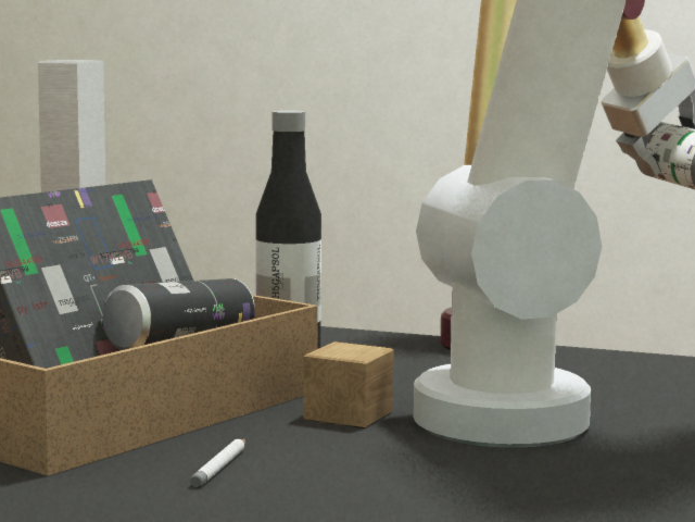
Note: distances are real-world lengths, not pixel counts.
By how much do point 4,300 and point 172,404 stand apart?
15.0 cm

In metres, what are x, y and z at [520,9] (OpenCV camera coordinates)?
(0.131, -0.190, 1.108)

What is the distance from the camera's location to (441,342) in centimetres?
142.2

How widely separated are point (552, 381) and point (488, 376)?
0.193ft

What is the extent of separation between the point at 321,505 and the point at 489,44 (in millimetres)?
575

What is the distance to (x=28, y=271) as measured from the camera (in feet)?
3.73

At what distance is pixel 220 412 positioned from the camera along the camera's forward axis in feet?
3.79

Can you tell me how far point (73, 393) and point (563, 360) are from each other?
1.731 feet

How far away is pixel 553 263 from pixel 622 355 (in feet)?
1.12

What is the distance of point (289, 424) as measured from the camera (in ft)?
3.78

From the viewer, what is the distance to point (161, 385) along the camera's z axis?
1.10 meters

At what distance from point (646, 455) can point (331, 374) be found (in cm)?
24.7

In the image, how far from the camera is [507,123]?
3.606 feet

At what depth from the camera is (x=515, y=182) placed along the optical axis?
1079mm

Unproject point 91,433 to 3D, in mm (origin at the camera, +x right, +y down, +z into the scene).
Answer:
(-183, 123, 1046)

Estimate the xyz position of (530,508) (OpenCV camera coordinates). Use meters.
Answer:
(0.120, 0.162, 0.963)

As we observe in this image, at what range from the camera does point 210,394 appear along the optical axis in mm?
1142

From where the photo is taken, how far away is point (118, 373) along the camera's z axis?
1061 mm
